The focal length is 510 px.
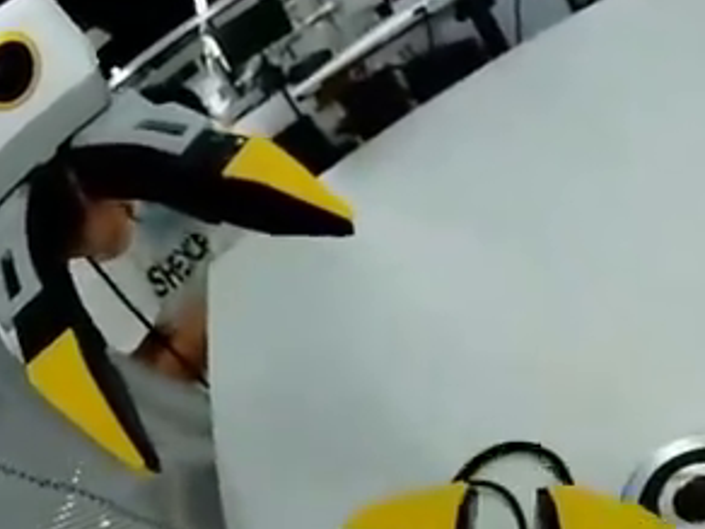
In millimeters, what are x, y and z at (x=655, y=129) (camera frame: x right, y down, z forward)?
(182, -84, 264)

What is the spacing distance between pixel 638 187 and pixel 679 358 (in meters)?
0.121

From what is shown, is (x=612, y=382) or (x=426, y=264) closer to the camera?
(x=612, y=382)

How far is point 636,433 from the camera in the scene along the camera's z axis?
0.443 feet

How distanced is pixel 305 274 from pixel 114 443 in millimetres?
255

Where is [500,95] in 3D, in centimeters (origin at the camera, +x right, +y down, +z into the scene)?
(14.6, -17.3, 48.5)

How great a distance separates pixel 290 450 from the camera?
0.234 metres

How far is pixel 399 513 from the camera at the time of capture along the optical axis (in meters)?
0.087

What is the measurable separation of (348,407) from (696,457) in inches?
6.34

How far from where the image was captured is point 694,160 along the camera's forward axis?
217mm

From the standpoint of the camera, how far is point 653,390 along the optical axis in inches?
5.60

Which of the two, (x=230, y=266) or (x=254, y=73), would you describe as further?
(x=254, y=73)

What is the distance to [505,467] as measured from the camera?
0.158 meters

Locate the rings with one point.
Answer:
(498,467)

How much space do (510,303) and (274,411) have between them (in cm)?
13.9

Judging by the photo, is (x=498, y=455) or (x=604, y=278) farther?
(x=604, y=278)

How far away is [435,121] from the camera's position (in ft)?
1.721

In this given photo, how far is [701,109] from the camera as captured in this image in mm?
250
